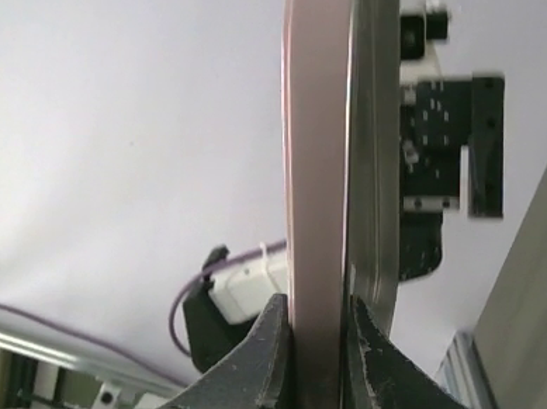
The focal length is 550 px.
1. Would the surface at column 121, row 145 be more than 70 centimetres from the camera in this shot?
Yes
2. Is the surface at column 100, row 125 at less than 200 centimetres from the camera?
Yes
3. Between the surface at column 291, row 142 and the surface at column 473, row 68, which is further from where the shot was taken?
surface at column 473, row 68
4. Next, the distance between the surface at column 121, row 145 and the surface at column 291, row 142. Measure in cm.
86.8
5. Tell me if the surface at column 177, row 360 is nearer to the camera than 50 centimetres.
No
